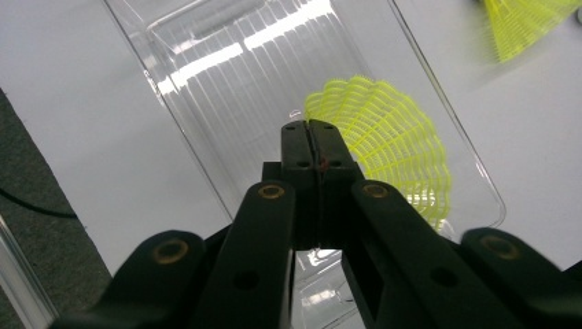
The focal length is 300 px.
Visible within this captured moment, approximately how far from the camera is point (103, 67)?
242mm

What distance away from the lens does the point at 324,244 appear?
0.294 feet

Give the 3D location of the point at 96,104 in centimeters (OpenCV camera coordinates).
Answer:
(-15.9, -4.9, 24.2)

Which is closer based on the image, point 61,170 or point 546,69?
point 61,170

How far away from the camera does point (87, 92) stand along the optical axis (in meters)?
0.241

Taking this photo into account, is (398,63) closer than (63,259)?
Yes

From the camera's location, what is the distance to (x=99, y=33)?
0.242m

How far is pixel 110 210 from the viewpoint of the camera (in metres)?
0.244

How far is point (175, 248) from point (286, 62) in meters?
0.221

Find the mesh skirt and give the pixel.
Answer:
(390, 147)

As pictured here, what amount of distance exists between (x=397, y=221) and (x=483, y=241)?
18 millimetres

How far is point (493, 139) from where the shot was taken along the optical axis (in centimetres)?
27.0

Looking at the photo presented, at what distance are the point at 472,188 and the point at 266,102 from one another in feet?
0.656

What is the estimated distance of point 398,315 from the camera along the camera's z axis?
0.184ft

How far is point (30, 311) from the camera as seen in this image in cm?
83.9

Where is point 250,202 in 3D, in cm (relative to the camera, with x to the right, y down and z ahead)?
(-1.0, 0.9, 7.5)

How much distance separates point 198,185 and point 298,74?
0.415ft

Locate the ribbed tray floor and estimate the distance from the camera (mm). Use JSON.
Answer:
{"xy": [225, 82], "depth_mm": 250}

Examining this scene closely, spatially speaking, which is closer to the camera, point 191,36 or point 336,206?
point 336,206
